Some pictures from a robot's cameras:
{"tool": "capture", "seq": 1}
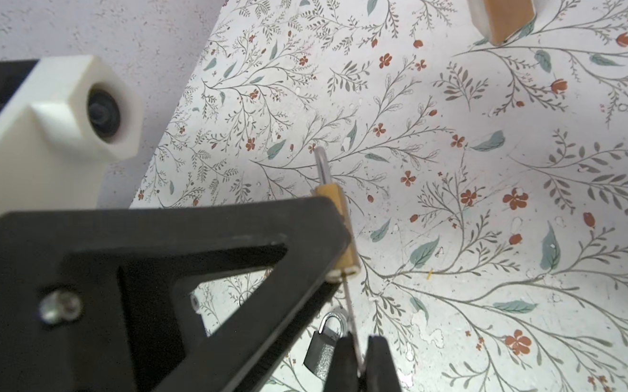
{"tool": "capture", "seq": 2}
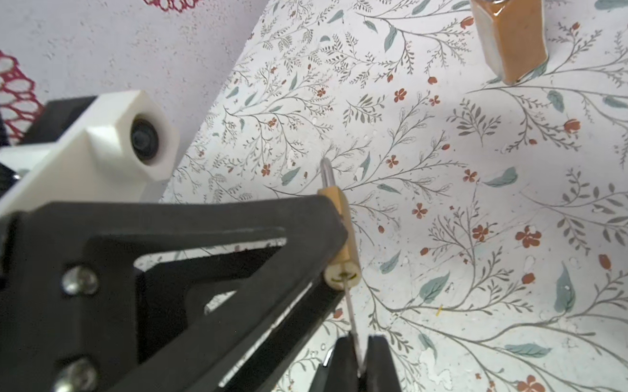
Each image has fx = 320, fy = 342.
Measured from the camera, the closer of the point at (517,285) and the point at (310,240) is the point at (310,240).
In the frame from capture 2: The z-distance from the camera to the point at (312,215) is 9.3 centimeters.
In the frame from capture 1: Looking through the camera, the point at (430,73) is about 29.9 centimeters away.
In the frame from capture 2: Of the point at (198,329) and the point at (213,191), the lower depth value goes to the point at (198,329).
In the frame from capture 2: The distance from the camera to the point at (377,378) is 7.6 centimeters.
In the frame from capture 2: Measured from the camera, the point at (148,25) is 59.6 centimeters away.
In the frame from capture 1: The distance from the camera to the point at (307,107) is 39.6 centimeters.
